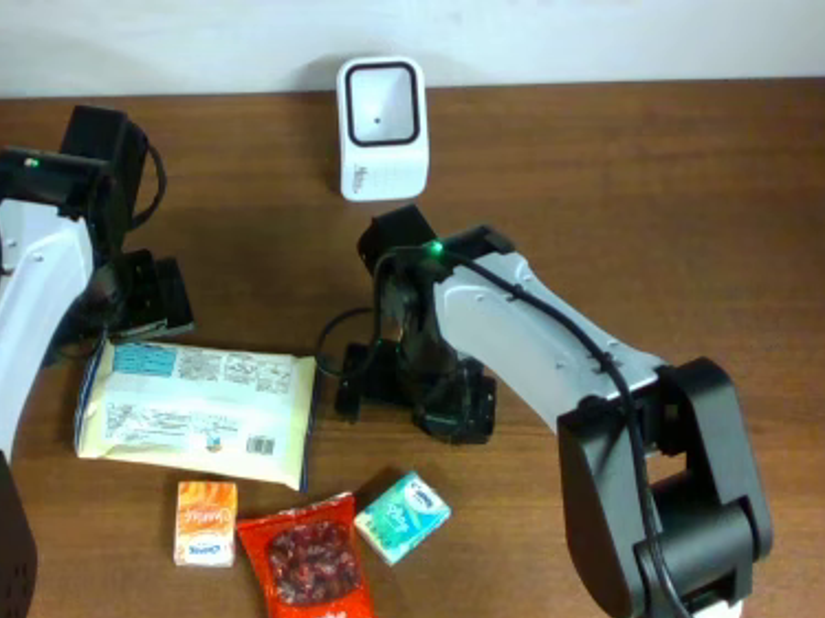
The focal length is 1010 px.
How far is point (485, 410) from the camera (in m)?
0.88
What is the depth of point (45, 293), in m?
0.58
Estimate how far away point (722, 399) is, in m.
0.53
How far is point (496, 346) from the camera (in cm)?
63.9
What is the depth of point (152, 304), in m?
0.80
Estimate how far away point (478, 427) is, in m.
0.87
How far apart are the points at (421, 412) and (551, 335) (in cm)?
26.2
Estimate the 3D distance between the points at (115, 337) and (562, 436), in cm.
38.7
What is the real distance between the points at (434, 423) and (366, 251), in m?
0.16
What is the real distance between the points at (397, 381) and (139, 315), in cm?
22.0
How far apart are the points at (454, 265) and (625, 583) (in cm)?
25.2
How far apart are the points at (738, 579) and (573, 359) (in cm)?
14.9
